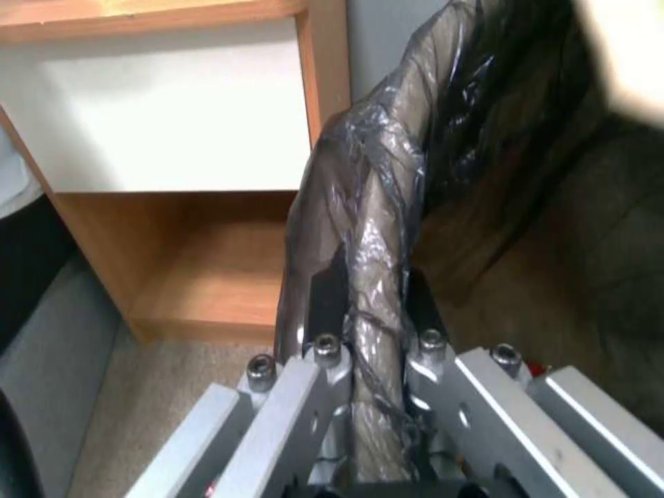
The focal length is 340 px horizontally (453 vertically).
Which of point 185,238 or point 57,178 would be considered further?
point 185,238

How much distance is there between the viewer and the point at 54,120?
1.302 feet

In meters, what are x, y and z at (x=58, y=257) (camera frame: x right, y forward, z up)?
(-0.420, 0.513, -0.008)

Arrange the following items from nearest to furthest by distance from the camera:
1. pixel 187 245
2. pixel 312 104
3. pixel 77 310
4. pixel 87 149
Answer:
1. pixel 312 104
2. pixel 87 149
3. pixel 77 310
4. pixel 187 245

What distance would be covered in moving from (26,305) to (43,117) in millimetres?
207

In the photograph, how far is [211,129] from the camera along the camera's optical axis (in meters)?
0.37

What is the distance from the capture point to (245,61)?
1.059 ft

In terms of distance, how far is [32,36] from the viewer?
261mm

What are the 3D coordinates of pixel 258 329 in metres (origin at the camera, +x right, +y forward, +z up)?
(-0.126, 0.588, -0.103)

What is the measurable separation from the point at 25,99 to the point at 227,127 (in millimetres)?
245

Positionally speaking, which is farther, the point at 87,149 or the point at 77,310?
the point at 77,310

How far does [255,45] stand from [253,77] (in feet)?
0.08

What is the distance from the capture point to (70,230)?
1.661ft

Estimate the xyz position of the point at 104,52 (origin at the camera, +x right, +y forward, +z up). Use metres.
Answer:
(-0.228, 0.336, 0.151)

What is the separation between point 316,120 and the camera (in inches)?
13.81

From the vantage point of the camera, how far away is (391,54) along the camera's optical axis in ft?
2.02

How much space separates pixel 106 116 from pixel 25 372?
11.91 inches

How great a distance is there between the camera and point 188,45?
0.32 m

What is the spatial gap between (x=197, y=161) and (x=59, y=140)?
7.18 inches

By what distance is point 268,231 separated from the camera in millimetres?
700

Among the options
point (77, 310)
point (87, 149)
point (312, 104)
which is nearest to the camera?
point (312, 104)

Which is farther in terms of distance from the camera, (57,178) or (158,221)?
(158,221)

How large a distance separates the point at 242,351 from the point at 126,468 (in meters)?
0.22
